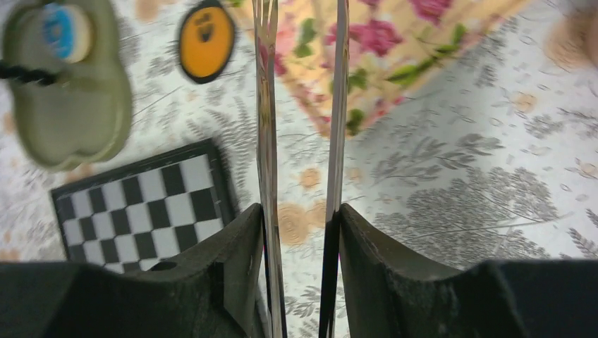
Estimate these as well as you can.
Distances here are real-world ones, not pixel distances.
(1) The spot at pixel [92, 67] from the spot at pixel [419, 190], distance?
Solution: ~43.6cm
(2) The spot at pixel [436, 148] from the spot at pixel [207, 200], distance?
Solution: ~23.6cm
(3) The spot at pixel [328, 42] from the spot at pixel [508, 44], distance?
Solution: ~14.4cm
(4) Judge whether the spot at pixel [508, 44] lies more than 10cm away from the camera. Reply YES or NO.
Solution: YES
